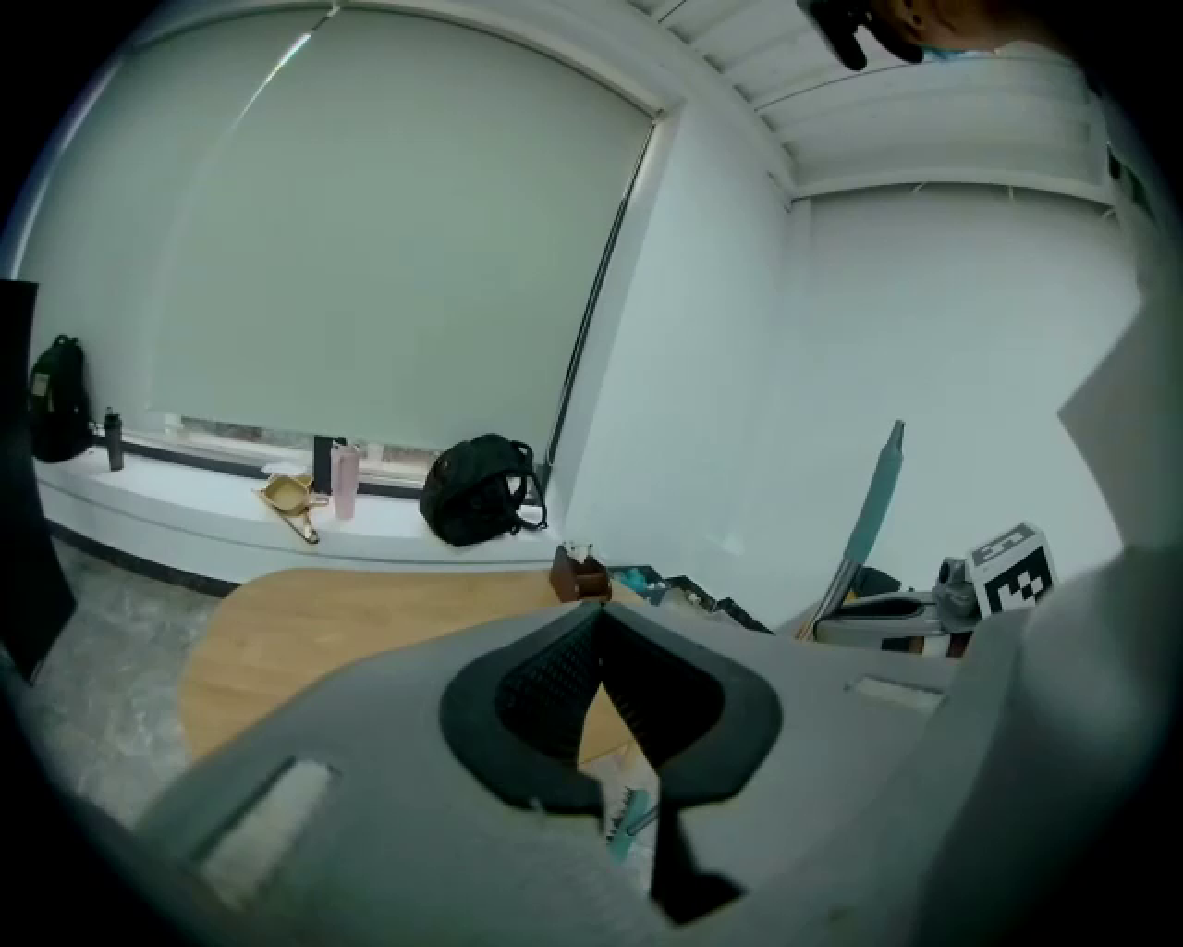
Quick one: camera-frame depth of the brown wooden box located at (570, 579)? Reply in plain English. About 64.0 centimetres.
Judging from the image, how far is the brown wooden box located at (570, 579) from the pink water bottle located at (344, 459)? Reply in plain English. Estimated: 77.0 centimetres.
